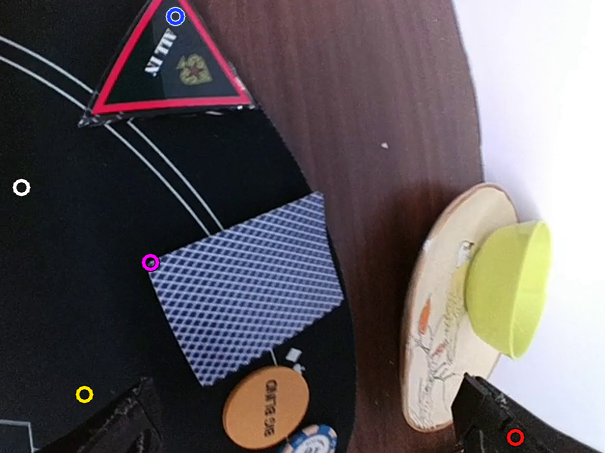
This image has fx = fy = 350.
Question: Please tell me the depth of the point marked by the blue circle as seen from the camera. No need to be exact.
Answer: 11cm

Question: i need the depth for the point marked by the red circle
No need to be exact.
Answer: 6cm

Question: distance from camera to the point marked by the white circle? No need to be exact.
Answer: 9cm

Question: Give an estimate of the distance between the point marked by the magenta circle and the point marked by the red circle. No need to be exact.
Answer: 13cm

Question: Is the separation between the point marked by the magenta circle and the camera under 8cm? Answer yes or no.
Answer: No

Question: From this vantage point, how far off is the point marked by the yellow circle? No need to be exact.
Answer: 11cm

